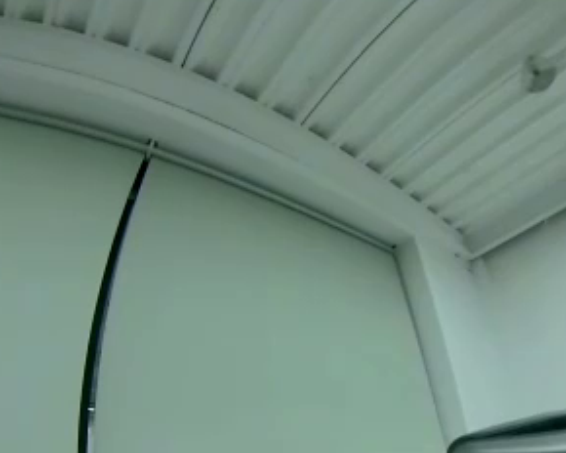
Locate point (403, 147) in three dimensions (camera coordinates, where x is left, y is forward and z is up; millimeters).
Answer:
(-783, 1944, 567)

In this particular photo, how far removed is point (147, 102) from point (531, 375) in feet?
10.250

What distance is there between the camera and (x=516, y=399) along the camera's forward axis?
1.583 metres

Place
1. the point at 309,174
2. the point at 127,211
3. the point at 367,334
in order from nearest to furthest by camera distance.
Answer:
the point at 127,211
the point at 367,334
the point at 309,174

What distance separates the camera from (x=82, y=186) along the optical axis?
4.002 feet

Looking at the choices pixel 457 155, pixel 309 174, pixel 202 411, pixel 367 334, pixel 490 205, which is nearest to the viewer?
pixel 202 411

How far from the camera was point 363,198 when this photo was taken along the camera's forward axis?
74.13 inches

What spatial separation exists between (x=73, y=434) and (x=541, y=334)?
2.972 metres

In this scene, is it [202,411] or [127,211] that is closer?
[202,411]

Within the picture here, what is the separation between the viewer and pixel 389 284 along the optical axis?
186.7 cm

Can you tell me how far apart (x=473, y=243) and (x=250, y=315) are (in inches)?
90.13

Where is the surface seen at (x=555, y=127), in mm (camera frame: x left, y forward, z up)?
(-1894, 1670, 882)

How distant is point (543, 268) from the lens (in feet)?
6.453

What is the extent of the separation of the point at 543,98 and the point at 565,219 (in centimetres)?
121.4

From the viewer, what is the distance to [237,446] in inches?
33.99

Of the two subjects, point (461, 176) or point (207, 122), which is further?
point (461, 176)

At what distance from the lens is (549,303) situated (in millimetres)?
1794

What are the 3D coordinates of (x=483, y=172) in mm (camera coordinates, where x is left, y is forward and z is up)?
(-1516, 2047, 508)

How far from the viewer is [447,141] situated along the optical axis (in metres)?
1.879

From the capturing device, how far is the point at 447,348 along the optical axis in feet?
4.844

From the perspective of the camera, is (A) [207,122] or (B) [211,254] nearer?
(B) [211,254]

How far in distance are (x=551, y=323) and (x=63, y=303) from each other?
306.9cm

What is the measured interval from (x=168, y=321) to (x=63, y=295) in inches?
15.17
